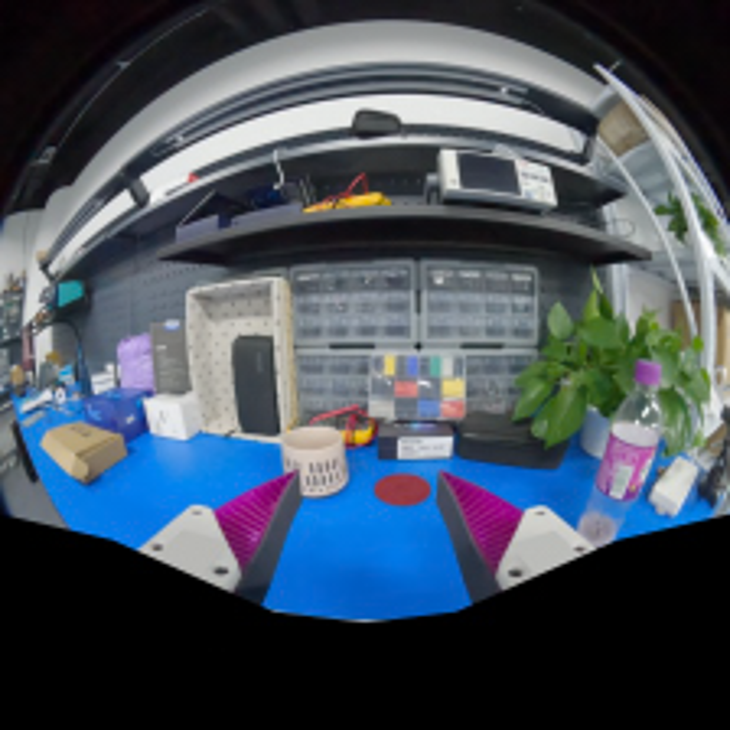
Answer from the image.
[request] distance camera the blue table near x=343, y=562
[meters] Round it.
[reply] about 0.27 m
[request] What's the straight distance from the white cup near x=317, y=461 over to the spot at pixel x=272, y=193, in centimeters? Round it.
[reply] about 64 cm
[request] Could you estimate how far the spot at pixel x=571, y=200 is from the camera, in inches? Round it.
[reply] about 24 in
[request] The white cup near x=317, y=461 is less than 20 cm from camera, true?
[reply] no
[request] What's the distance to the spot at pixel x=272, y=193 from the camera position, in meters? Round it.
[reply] about 0.60 m
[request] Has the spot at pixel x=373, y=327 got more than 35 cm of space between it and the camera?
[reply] yes
